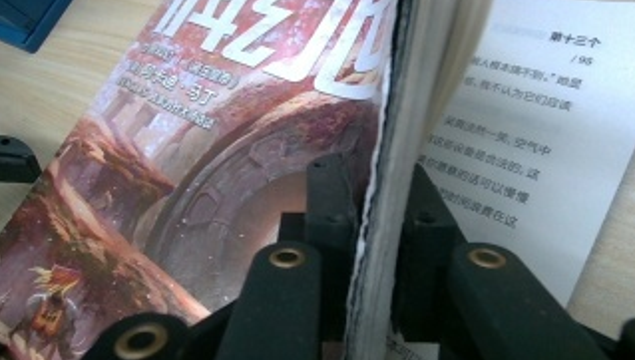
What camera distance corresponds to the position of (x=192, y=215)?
0.145 metres

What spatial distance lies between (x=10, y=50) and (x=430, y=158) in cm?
23.6

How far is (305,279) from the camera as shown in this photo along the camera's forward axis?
0.066 meters

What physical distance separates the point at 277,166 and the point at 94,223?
7.6 cm

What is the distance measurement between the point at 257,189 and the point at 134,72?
0.299ft

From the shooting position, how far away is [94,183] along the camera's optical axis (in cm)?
16.8

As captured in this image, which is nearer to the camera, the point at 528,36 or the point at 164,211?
the point at 528,36

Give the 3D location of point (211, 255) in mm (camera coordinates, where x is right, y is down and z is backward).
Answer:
(-33, 24, -138)

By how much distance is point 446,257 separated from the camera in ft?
0.249

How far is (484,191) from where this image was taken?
116 mm

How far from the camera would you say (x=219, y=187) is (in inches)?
5.73

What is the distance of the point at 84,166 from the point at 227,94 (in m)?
0.066

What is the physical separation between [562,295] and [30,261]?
0.579 feet

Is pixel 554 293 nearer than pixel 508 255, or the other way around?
pixel 508 255

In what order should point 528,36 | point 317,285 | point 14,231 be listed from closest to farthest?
1. point 317,285
2. point 528,36
3. point 14,231

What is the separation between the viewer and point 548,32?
0.409 ft

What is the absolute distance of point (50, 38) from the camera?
0.731 feet

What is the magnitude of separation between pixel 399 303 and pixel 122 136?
0.136 meters

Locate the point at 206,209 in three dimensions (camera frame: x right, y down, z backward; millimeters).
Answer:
(-37, 10, -144)

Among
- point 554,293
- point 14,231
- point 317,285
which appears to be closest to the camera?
point 317,285

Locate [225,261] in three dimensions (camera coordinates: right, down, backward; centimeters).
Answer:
(-2.8, 2.5, -13.6)

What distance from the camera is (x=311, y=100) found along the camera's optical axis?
0.147m
